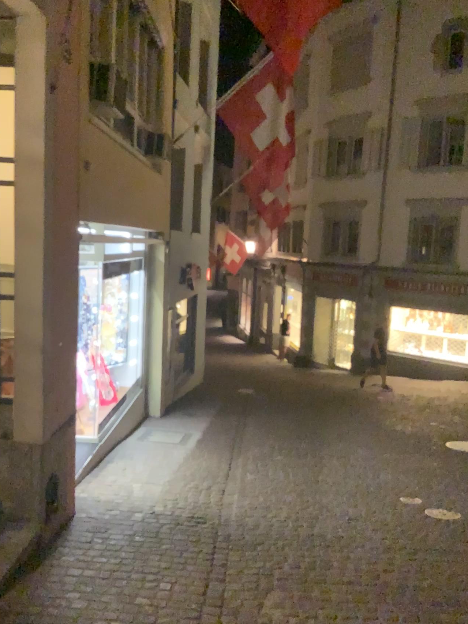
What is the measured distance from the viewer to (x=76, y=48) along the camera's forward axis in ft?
13.5

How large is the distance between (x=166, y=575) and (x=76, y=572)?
0.56 m

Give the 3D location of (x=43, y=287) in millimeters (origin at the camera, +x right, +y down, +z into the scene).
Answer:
(-1275, -163, 3936)

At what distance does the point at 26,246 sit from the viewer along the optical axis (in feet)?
12.5

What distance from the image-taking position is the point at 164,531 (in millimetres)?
4392

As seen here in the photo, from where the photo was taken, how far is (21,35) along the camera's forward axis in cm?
364

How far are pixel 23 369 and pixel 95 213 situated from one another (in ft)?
5.23

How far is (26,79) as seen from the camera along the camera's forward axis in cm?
371

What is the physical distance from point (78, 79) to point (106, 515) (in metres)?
3.30

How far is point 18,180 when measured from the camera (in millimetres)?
3777

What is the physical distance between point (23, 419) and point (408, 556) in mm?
2795

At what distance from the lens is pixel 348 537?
4.40 metres

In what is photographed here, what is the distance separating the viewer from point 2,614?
10.2ft

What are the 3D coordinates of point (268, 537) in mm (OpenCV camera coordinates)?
(255, 1670, 4376)

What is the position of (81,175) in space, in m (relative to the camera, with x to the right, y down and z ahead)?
(-1.17, -1.06, 4.53)

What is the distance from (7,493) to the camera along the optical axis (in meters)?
3.68
